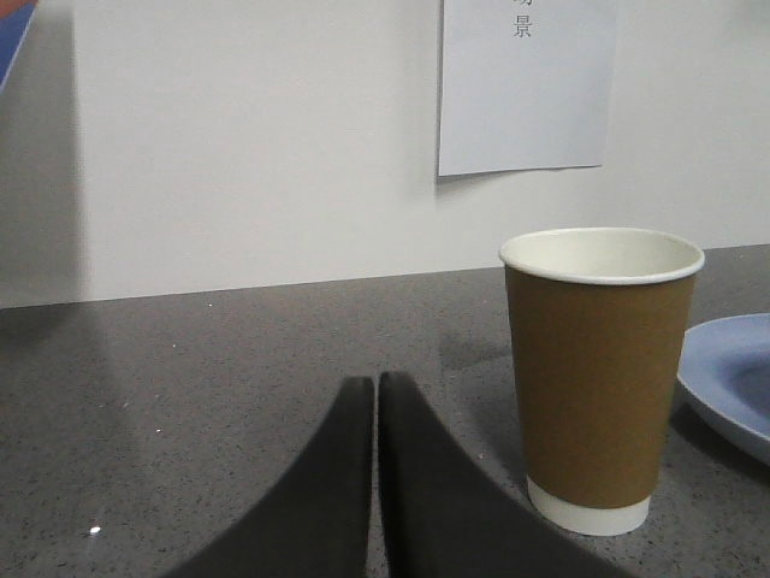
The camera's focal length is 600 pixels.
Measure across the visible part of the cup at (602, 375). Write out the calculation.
Real span ≈ 15.0 cm
Edges: (602, 228), (602, 536)
Span in pixels = 536 − 228 = 308 px
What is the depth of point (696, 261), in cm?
26.2
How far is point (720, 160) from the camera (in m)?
0.718
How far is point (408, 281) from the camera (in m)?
0.658
